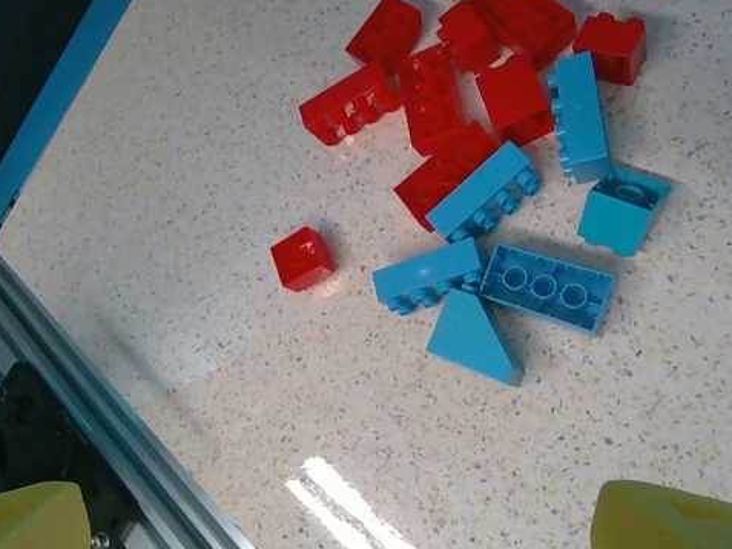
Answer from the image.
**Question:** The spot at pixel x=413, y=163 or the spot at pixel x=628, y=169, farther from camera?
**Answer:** spot at pixel x=413, y=163

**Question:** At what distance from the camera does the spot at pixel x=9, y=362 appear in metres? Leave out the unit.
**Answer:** 0.531

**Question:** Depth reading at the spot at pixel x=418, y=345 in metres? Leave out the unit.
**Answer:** 0.370

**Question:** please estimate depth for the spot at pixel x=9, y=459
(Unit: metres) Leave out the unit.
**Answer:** 0.406

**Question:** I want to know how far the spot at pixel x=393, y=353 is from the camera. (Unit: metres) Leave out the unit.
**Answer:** 0.375

